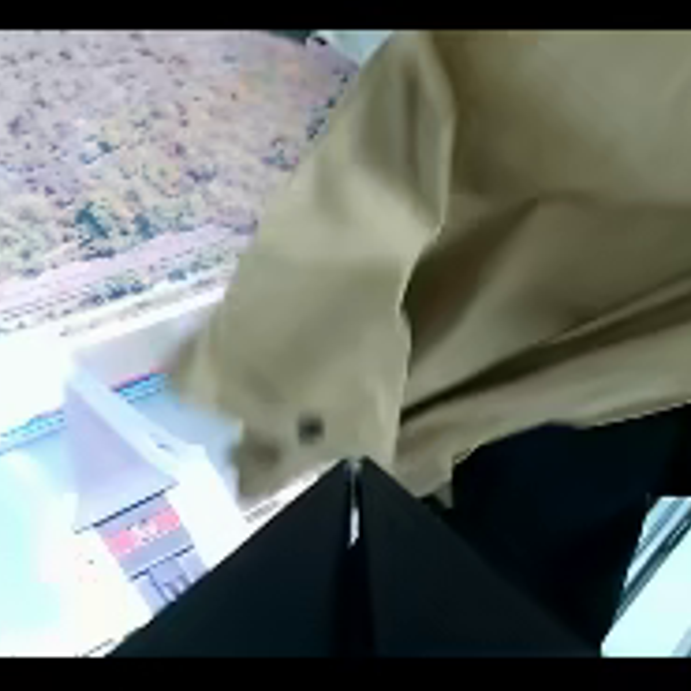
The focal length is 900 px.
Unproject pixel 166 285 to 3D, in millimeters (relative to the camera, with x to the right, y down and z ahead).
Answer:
(-149, -50, 743)

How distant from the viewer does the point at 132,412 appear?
0.674 metres

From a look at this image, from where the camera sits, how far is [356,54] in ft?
3.310

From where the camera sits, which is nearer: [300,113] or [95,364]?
[95,364]

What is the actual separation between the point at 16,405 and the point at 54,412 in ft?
0.087

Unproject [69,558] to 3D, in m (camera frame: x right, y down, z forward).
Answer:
(-0.186, 0.144, 0.600)

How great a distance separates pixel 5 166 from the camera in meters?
0.698

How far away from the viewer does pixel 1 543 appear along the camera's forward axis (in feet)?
1.914

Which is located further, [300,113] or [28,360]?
[300,113]

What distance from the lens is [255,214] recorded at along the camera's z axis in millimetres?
834

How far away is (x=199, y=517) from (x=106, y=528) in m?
0.072

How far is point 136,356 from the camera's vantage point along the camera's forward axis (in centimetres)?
69.6

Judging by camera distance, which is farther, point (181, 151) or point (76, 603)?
point (181, 151)

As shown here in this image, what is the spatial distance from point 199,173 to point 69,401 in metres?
0.267

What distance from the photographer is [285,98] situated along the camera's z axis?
925 millimetres

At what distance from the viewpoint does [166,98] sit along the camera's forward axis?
2.727ft

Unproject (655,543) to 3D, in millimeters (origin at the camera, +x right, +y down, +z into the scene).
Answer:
(321, 205, 932)

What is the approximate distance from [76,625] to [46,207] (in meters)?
0.323

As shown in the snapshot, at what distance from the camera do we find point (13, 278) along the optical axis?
0.664 m

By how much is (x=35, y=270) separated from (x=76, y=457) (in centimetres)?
15.0

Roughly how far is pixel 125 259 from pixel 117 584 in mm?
264
